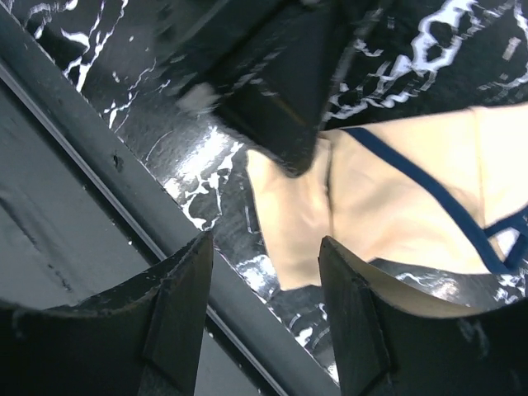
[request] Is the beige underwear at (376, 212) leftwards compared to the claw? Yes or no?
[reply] no
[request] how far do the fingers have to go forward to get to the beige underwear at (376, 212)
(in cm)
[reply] 3 centimetres ahead.
